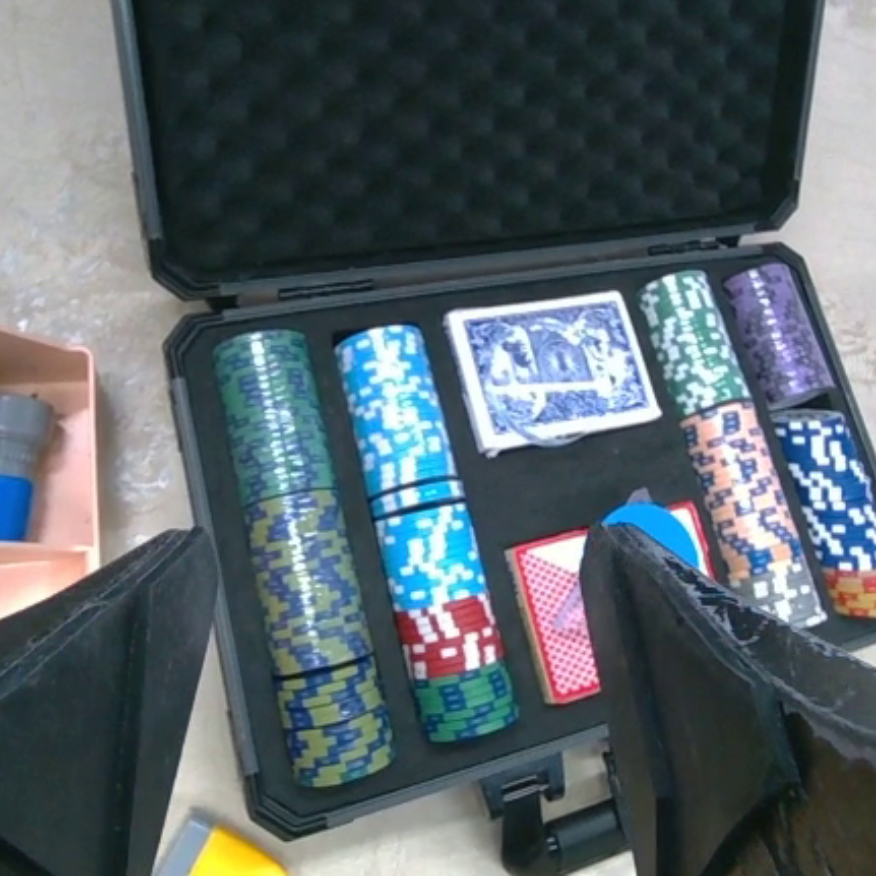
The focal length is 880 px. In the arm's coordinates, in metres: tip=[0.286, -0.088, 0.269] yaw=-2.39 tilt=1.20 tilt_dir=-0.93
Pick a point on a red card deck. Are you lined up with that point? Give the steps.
Red card deck: pixel (559, 614)
Going straight down, the gripper lands at: (279, 641)
Error right in the image ≈ 0.114 m
Error up in the image ≈ 0.014 m
Image right, in the arm's axes = (cos(yaw), sin(yaw)) = (cos(-2.39), sin(-2.39)) = (-0.731, -0.683)
Image up, in the arm's axes = (-sin(yaw), cos(yaw)) = (0.683, -0.731)
Move = error right × image right + error up × image up = 0.114 × (-0.731, -0.683) + 0.014 × (0.683, -0.731) = (-0.074, -0.088) m
Target = tip + move = (0.286, -0.088) + (-0.074, -0.088) = (0.212, -0.176) m
Distance to move = √((-0.074)² + (-0.088)²) = 0.115 m
Lined up (within 0.02 m)? 0.115 ≥ 0.02, so no
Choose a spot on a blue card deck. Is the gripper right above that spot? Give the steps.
Blue card deck: pixel (549, 368)
Going straight down, the gripper lands at: (279, 641)
Error right in the image ≈ 0.112 m
Error up in the image ≈ 0.121 m
Image right, in the arm's axes = (cos(yaw), sin(yaw)) = (cos(-2.39), sin(-2.39)) = (-0.731, -0.683)
Image up, in the arm's axes = (-sin(yaw), cos(yaw)) = (0.683, -0.731)
Move = error right × image right + error up × image up = 0.112 × (-0.731, -0.683) + 0.121 × (0.683, -0.731) = (0.001, -0.165) m
Target = tip + move = (0.286, -0.088) + (0.001, -0.165) = (0.287, -0.253) m
Distance to move = √(0.001² + (-0.165)²) = 0.165 m
Lined up (within 0.02 m)? 0.165 ≥ 0.02, so no
